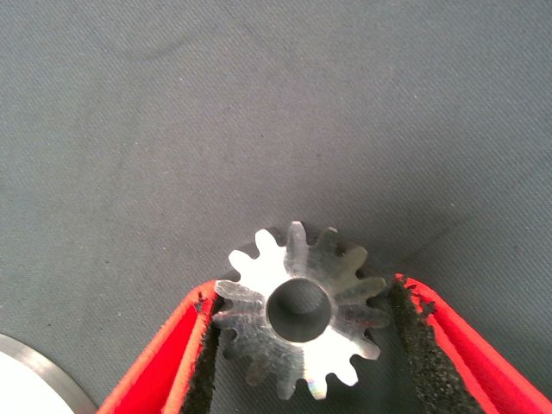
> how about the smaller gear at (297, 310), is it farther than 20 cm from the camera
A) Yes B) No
B)
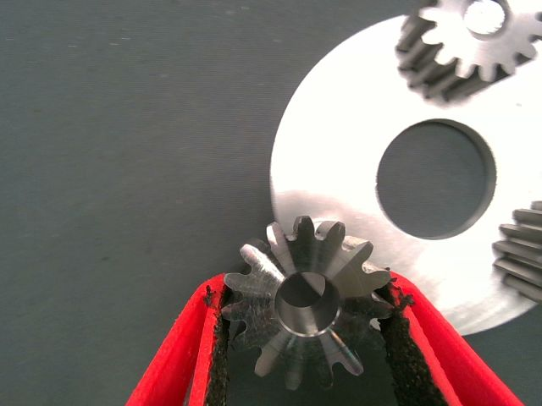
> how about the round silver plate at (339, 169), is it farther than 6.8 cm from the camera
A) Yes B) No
A)
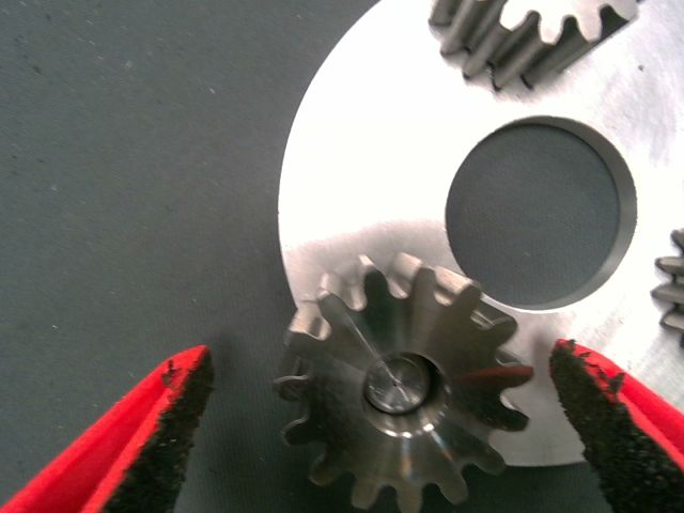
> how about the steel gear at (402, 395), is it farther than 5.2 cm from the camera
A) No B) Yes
B)
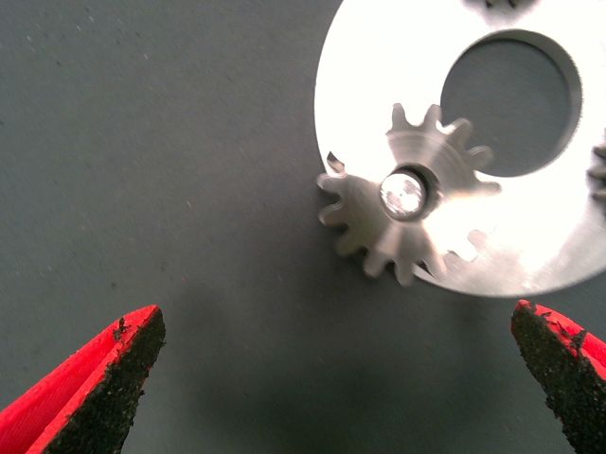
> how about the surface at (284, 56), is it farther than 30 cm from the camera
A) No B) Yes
A)
